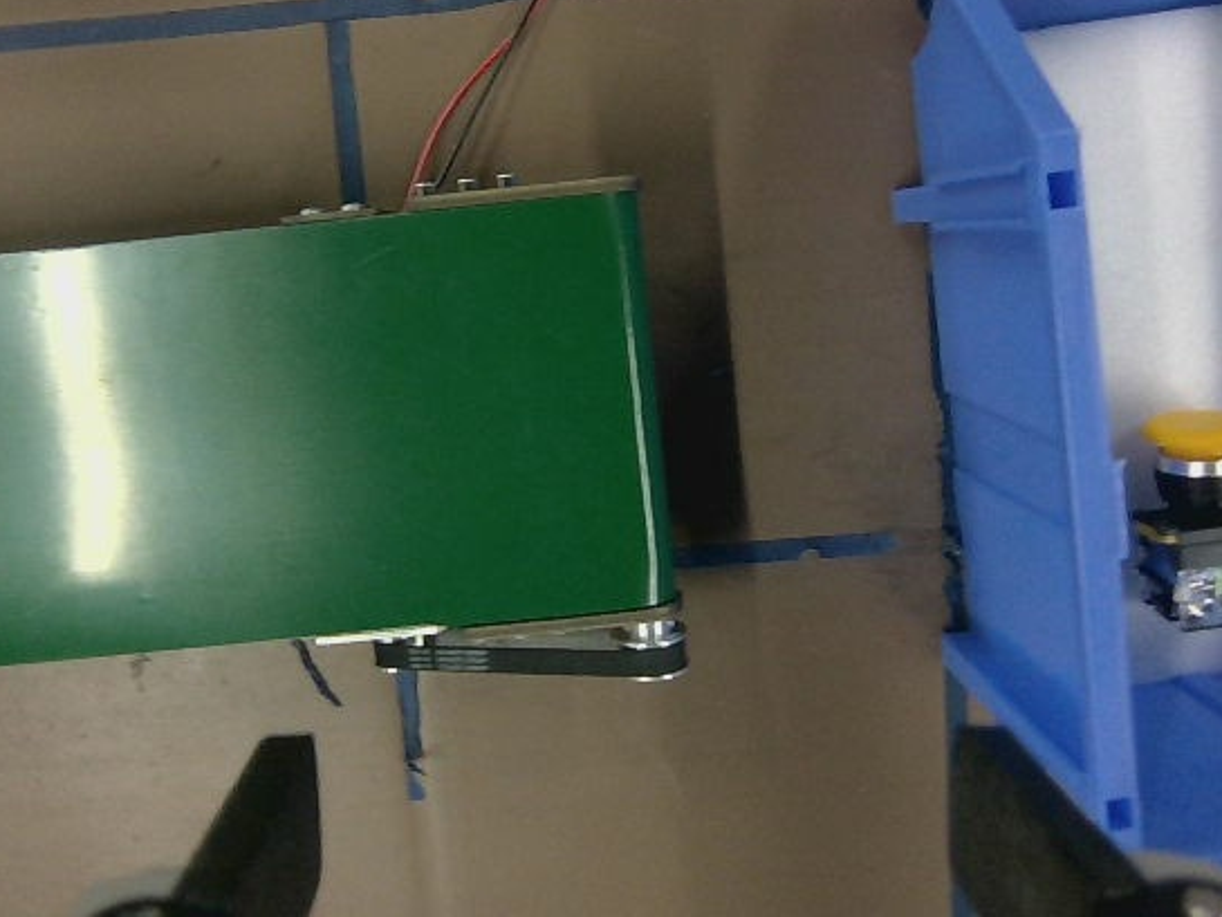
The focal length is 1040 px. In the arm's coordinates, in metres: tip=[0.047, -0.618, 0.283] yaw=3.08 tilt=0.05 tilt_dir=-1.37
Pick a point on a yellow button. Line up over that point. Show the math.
Yellow button: at (1187, 433)
Going straight down, the gripper lands at: (596, 506)
Offset right in the picture ≈ 0.218 m
Offset up in the picture ≈ 0.018 m
Picture right, in the arm's axes = (cos(yaw), sin(yaw)) = (cos(3.08), sin(3.08)) = (-0.998, 0.062)
Picture up, in the arm's axes = (-sin(yaw), cos(yaw)) = (-0.062, -0.998)
Move = offset right × picture right + offset up × picture up = 0.218 × (-0.998, 0.062) + 0.018 × (-0.062, -0.998) = (-0.219, -0.004) m
Target = tip + move = (0.047, -0.618) + (-0.219, -0.004) = (-0.172, -0.622) m
Length of the move = √((-0.219)² + (-0.004)²) = 0.219 m
Lined up before the move (within 0.02 m)? 0.219 ≥ 0.02, so no
